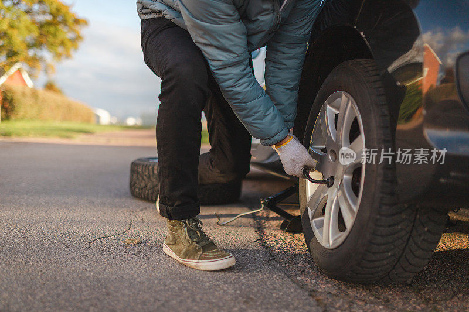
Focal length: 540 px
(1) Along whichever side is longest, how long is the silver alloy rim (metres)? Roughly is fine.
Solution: 0.5
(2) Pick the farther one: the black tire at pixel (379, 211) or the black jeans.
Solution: black jeans
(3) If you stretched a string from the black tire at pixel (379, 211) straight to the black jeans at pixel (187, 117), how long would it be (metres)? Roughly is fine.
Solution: 0.6
